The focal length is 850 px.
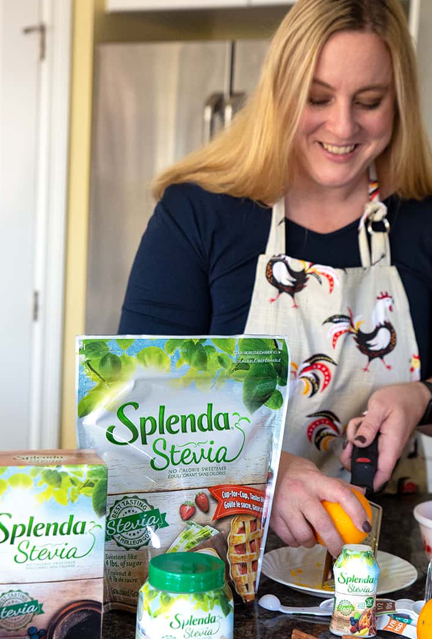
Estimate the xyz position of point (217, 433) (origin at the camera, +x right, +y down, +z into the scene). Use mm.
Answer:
(1, 111, 827)

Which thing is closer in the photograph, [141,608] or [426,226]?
[141,608]

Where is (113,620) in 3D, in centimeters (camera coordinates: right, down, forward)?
(-10, 29, 81)

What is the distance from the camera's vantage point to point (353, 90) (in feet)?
4.35

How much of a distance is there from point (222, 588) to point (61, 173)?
2.27 m

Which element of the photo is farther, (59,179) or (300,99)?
(59,179)

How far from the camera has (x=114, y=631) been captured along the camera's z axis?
0.79m

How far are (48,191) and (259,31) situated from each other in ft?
2.92

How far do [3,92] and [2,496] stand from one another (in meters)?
2.34

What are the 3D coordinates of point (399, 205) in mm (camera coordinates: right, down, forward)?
(330, -205, 1533)

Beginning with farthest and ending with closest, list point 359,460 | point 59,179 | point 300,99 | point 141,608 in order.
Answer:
point 59,179
point 300,99
point 359,460
point 141,608

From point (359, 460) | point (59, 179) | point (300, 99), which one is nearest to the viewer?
point (359, 460)

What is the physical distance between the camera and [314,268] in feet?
4.65

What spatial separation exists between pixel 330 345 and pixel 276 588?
22.2 inches

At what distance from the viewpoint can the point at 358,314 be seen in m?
1.45

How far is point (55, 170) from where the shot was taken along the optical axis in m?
2.80

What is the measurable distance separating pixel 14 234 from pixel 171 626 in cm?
228

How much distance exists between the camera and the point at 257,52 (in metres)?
2.51

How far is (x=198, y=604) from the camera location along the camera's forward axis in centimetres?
68

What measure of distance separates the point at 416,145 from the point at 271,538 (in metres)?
0.77

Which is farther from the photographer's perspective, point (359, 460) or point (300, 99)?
point (300, 99)

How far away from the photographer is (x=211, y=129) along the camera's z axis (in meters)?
2.56

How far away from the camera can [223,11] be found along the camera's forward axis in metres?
2.69
